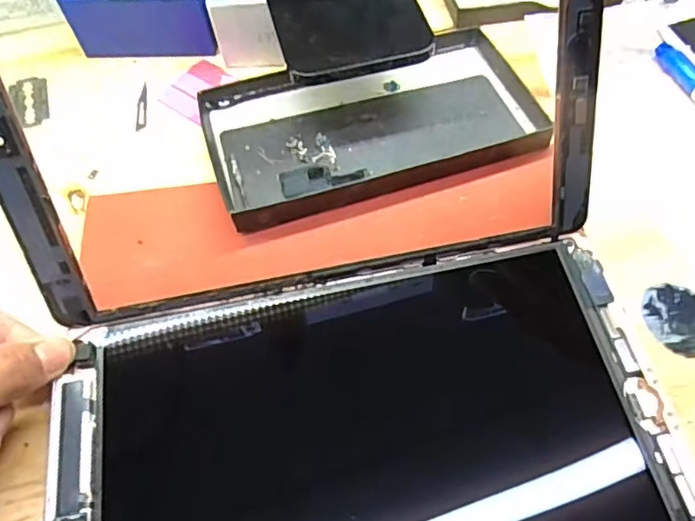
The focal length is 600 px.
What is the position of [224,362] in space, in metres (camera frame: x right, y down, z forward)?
(-0.125, 0.104, 0.620)

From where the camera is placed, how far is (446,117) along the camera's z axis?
32.8 centimetres

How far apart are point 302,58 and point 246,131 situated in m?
0.060

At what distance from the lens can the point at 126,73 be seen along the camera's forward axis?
37.0 cm

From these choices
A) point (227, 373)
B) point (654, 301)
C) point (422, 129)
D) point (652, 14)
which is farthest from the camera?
point (227, 373)

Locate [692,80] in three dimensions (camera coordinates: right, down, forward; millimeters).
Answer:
(201, -105, 337)

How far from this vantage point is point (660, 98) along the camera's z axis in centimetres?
33.8

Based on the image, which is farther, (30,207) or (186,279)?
(186,279)

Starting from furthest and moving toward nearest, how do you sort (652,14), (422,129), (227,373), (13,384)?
(227,373) > (652,14) > (422,129) > (13,384)

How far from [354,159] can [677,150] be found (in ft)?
0.588

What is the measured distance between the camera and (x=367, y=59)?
0.960ft

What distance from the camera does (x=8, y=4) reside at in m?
0.375

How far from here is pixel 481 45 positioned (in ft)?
1.175

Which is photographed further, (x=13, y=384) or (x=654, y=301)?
(x=654, y=301)

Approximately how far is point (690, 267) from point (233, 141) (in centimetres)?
24.6

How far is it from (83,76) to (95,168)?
7.4 centimetres

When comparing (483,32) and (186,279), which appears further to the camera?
(483,32)

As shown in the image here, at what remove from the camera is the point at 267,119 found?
340 millimetres

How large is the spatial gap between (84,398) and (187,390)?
1.152 ft

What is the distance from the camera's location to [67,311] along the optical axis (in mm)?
267

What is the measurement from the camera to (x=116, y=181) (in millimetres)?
331

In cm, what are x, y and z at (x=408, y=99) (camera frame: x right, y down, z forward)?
(3.5, -9.2, 34.2)

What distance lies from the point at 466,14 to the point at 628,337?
22.5cm
